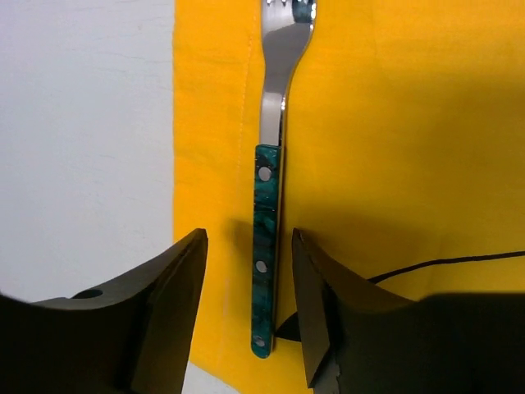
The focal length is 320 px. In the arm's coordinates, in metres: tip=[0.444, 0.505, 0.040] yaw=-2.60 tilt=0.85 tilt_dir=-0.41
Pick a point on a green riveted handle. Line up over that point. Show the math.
Green riveted handle: at (267, 153)
Going straight down, the gripper lands at: (254, 235)
Gap right in the image ≈ 0.008 m
Gap up in the image ≈ 0.039 m
Image right, in the arm's axes = (cos(yaw), sin(yaw)) = (cos(-2.60), sin(-2.60)) = (-0.857, -0.516)
Image up, in the arm's axes = (-sin(yaw), cos(yaw)) = (0.516, -0.857)
Move = gap right × image right + gap up × image up = 0.008 × (-0.857, -0.516) + 0.039 × (0.516, -0.857) = (0.013, -0.038) m
New position = tip + move = (0.444, 0.505) + (0.013, -0.038) = (0.457, 0.467) m
Length of the move = √(0.013² + (-0.038)²) = 0.040 m
Lined up already (within 0.02 m)? 0.040 ≥ 0.02, so no
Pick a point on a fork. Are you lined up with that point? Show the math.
Fork: at (287, 20)
Going straight down, the gripper lands at: (254, 235)
Gap right in the image ≈ 0.015 m
Gap up in the image ≈ 0.091 m
Image right, in the arm's axes = (cos(yaw), sin(yaw)) = (cos(-2.60), sin(-2.60)) = (-0.857, -0.516)
Image up, in the arm's axes = (-sin(yaw), cos(yaw)) = (0.516, -0.857)
Move = gap right × image right + gap up × image up = 0.015 × (-0.857, -0.516) + 0.091 × (0.516, -0.857) = (0.034, -0.086) m
New position = tip + move = (0.444, 0.505) + (0.034, -0.086) = (0.478, 0.419) m
Length of the move = √(0.034² + (-0.086)²) = 0.092 m
Lined up (within 0.02 m)? 0.092 ≥ 0.02, so no
